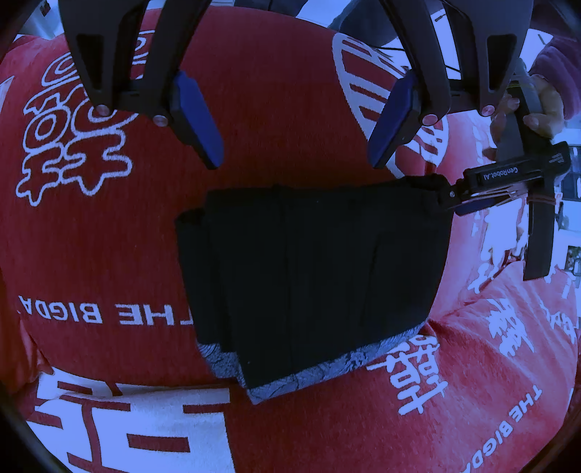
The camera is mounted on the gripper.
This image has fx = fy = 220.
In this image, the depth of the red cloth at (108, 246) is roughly 146 mm.
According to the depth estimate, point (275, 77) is 180 mm from the camera.
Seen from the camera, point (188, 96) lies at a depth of 66 mm.
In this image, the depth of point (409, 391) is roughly 221 mm.
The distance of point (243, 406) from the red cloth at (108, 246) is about 214 mm.
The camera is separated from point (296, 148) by 200 mm.
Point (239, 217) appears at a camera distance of 131 mm.
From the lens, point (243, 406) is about 182 mm away.
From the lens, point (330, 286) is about 167 mm away.
